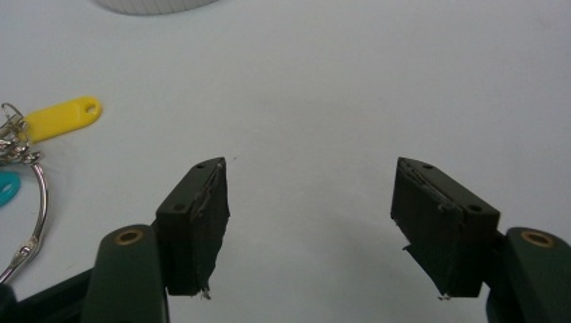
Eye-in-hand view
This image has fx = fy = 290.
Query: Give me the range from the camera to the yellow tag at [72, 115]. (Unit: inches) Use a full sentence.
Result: The estimated depth of the yellow tag at [72, 115] from the camera is 6.9 inches.
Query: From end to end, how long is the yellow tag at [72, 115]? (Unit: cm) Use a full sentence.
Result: In the real world, the longest dimension of the yellow tag at [72, 115] is about 4.3 centimetres.
